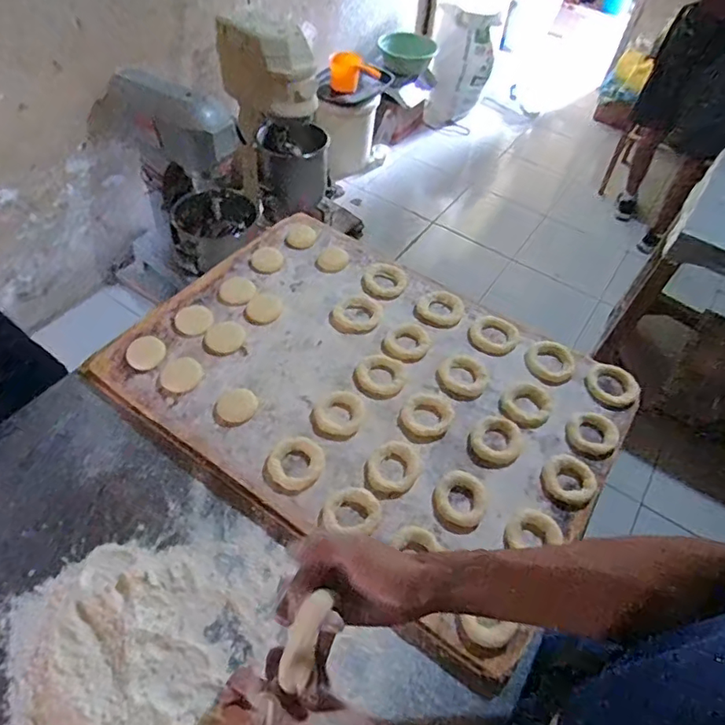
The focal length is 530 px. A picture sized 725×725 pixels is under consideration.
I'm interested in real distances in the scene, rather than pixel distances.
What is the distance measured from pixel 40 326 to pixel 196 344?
141.4 cm

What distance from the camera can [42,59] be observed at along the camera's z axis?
60.28 inches

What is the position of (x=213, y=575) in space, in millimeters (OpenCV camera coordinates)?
(-152, 217, 538)

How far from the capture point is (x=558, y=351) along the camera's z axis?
2.360 ft

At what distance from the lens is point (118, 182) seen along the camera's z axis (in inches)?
69.74

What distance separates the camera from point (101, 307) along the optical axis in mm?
1890

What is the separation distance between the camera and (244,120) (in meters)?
1.870

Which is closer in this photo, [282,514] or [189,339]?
[282,514]

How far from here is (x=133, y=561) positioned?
0.539 meters

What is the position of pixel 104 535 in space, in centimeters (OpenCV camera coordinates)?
(-27.3, 18.3, 55.9)

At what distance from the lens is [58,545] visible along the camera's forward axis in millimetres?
550

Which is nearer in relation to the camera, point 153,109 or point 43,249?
point 153,109

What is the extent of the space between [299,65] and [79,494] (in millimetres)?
1540

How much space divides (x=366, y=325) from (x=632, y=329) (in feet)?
4.741

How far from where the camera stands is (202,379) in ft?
2.135

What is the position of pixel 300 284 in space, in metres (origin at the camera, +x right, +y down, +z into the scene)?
(-0.090, -0.114, 0.770)

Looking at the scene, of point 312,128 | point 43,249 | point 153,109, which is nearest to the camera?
point 153,109

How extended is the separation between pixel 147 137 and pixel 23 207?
0.445 m

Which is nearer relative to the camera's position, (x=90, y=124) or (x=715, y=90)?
(x=90, y=124)

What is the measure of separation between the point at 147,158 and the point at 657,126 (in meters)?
2.117

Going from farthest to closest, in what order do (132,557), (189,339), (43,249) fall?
(43,249) > (189,339) > (132,557)

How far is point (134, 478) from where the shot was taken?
1.968 ft

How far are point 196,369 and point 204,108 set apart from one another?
115.6cm
